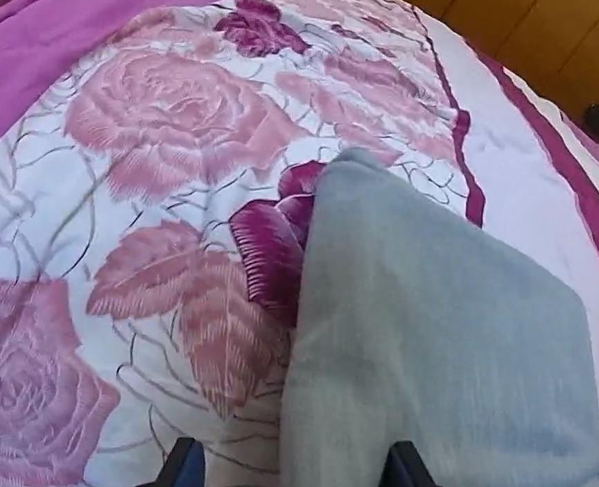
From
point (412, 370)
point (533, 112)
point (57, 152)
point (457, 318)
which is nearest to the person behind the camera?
point (412, 370)

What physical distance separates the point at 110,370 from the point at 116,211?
0.067 metres

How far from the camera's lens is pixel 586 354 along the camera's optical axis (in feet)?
0.564

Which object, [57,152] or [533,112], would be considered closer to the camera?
[57,152]

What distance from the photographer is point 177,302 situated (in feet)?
0.540

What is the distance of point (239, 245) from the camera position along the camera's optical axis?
0.605 ft

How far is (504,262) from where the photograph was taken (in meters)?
0.178

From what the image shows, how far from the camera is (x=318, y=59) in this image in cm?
34.2

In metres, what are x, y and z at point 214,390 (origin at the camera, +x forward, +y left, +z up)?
(0.155, 0.033, -0.056)

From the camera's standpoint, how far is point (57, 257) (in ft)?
0.501

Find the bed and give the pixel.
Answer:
(47, 191)

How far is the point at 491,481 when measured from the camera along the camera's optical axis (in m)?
0.114

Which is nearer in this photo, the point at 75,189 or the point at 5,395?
the point at 5,395

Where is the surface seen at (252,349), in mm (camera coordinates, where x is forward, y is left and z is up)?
(166, 19, -42)

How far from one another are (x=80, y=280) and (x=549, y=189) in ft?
1.549

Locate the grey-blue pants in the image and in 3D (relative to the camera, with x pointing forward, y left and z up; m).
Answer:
(421, 365), at (0.130, -0.040, -0.039)

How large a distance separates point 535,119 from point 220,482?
88.8 centimetres

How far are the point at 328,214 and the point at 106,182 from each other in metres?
0.097

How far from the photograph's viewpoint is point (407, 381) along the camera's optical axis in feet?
0.407
